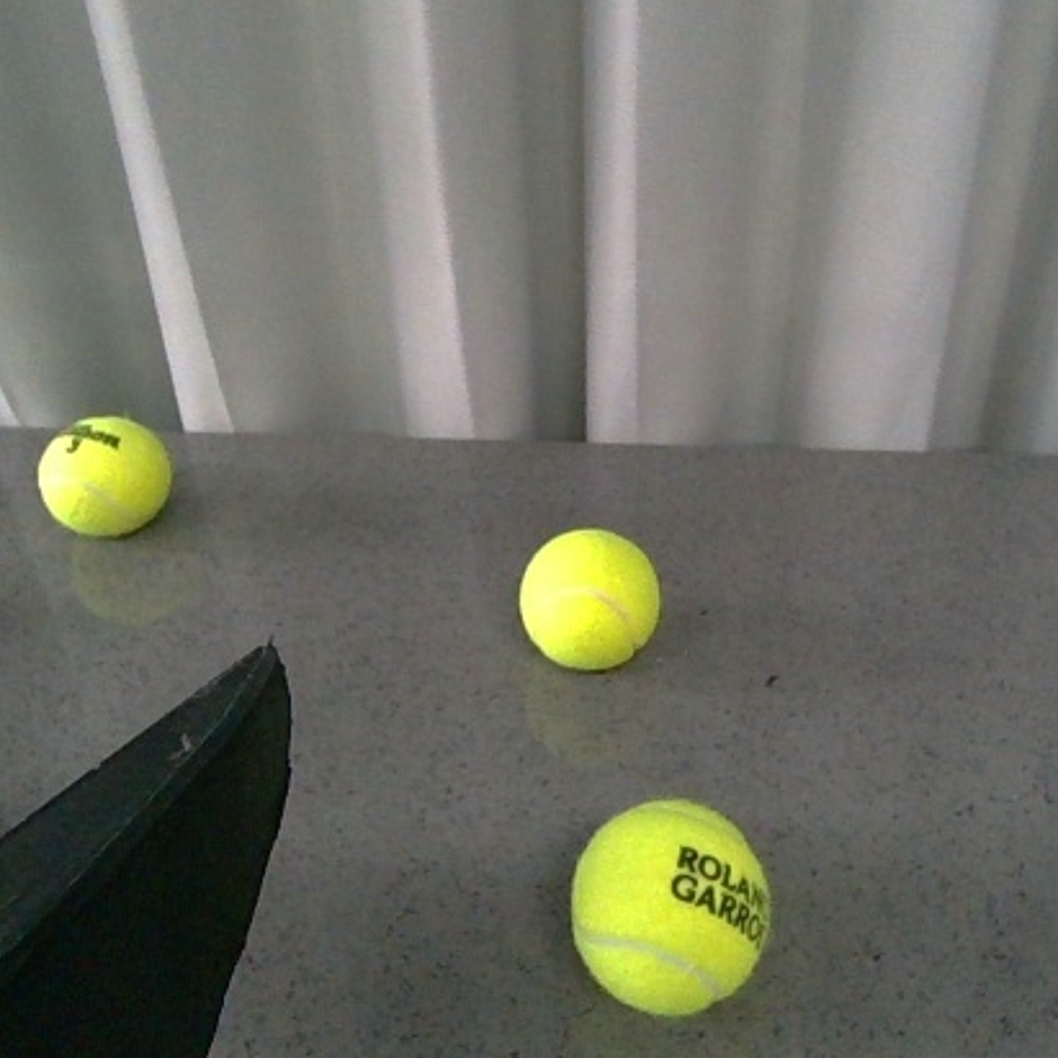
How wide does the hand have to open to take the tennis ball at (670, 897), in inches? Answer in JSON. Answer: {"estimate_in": 2.5}
